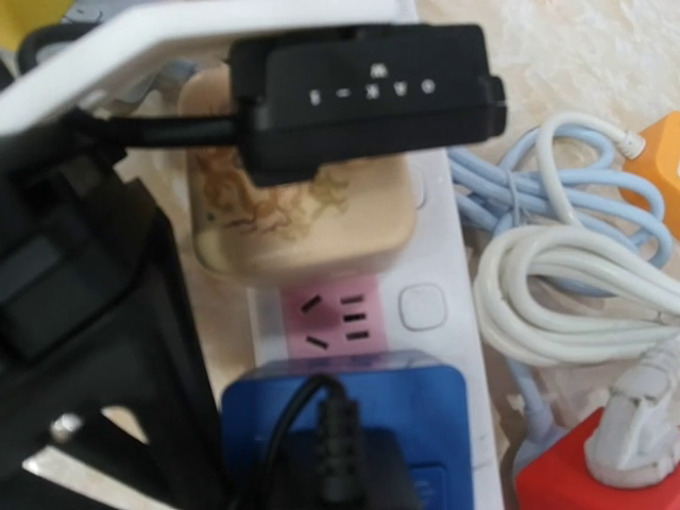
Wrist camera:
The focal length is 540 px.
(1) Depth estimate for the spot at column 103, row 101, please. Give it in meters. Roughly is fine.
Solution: Approximately 0.10 meters.
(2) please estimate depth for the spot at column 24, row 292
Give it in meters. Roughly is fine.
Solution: Approximately 0.07 meters.
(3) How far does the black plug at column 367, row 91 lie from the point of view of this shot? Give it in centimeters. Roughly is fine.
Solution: Approximately 9 centimeters.
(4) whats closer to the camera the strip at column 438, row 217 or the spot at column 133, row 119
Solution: The spot at column 133, row 119.
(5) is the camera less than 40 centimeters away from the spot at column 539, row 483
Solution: Yes.
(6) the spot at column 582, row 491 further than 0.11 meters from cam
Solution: Yes.
